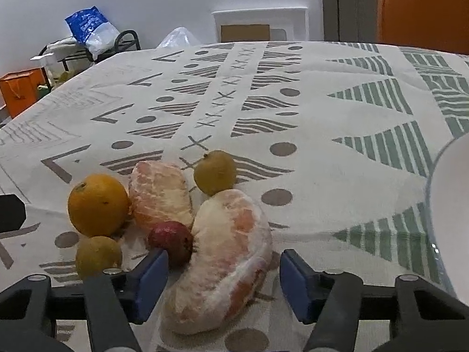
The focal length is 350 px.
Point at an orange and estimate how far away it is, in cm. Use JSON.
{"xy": [97, 202], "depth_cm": 19.1}
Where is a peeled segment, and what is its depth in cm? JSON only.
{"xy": [232, 255], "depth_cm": 16.0}
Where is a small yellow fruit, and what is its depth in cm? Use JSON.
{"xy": [216, 169], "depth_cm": 21.2}
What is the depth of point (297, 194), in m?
0.209
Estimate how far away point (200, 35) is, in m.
1.719
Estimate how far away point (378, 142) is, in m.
0.236
